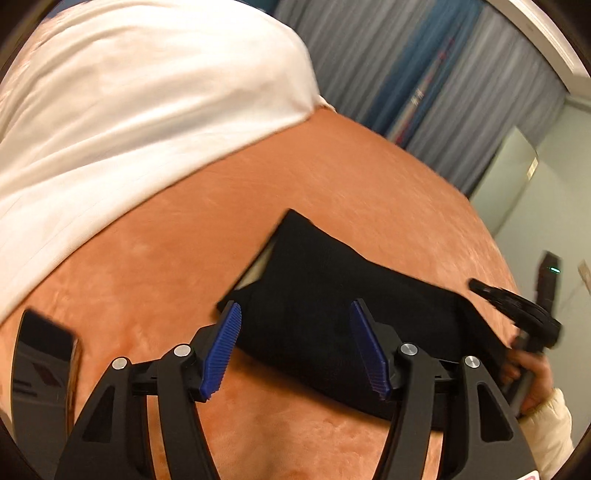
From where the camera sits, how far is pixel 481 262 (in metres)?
0.496

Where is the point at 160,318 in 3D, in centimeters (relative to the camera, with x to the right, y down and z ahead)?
(-9.8, 5.1, 14.0)

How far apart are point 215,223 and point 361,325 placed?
18.7 centimetres

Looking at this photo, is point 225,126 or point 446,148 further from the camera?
point 446,148

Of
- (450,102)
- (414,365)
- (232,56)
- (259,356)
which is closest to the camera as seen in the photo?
(414,365)

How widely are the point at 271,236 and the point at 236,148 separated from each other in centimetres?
22.4

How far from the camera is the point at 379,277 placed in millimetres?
238

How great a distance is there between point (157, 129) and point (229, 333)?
1.114ft

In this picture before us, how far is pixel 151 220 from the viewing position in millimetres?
197

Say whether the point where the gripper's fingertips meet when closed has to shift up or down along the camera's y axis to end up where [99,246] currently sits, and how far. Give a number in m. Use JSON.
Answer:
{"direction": "up", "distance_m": 0.037}

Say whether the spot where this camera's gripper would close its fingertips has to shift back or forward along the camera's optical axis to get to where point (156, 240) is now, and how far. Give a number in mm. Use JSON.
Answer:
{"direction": "forward", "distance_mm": 54}

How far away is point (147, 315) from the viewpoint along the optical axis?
0.137 meters

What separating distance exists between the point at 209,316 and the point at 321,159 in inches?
16.90

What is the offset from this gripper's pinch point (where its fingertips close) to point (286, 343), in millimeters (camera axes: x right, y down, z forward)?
(-6, 30, 16)

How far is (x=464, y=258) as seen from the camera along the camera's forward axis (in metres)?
0.446

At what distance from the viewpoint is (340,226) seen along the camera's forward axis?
318 mm

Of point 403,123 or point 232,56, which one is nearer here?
point 232,56

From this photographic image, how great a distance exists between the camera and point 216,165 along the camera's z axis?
312mm

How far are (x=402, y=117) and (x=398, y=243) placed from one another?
5.463 ft

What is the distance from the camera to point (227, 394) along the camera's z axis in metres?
0.121

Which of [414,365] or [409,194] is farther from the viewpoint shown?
[409,194]

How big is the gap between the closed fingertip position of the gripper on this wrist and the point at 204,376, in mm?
74

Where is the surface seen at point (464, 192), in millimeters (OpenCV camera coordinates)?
(1520, -507, 1612)

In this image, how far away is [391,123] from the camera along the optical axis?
1.529 metres

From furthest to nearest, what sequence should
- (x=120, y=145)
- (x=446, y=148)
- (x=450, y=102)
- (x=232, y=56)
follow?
(x=446, y=148)
(x=450, y=102)
(x=232, y=56)
(x=120, y=145)

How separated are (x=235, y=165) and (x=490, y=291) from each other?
49.6cm

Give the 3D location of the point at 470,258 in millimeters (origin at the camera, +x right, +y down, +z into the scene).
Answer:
(454, 25, 470)
